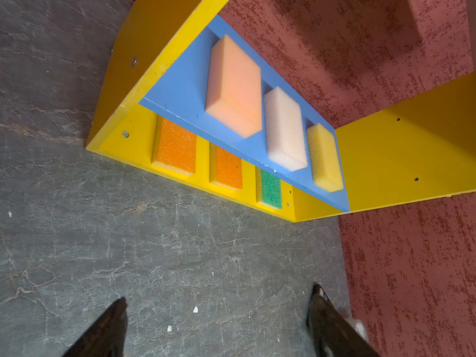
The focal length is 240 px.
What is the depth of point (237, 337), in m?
0.40
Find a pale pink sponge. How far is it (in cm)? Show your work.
Position in the image: (285, 135)
Endpoints: (279, 87), (288, 169)
Span in pixels = √((288 - 279)² + (169 - 87)²) = 82 px
Real span ≈ 12.0 cm
Distance from the camera = focal length × real span / span in pixels = 240 × 12.0 / 82 = 35.1 cm
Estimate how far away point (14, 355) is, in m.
0.22
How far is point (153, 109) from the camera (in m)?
0.24
